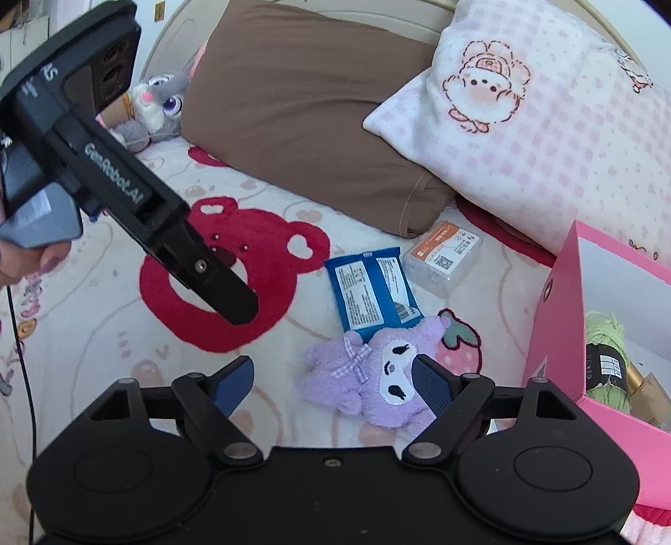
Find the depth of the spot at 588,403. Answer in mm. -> 111
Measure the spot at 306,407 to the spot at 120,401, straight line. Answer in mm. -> 174
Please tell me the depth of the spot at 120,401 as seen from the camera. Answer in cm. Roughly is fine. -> 7
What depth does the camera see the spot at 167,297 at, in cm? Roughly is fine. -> 31
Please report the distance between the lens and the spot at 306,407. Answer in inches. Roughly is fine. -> 9
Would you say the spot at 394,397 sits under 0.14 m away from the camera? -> no
